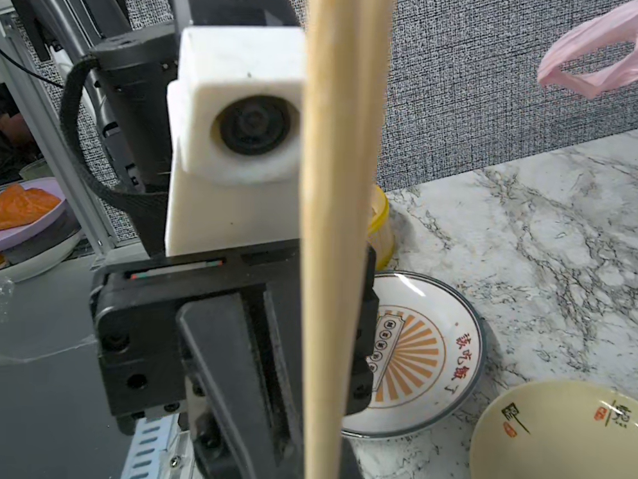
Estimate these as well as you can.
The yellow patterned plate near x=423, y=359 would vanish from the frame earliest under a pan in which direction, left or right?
left
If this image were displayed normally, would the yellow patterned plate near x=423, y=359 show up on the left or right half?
right
